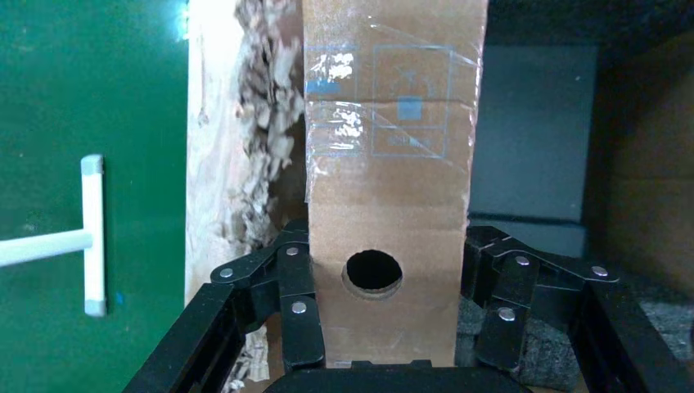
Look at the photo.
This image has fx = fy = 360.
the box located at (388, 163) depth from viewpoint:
0.112 meters
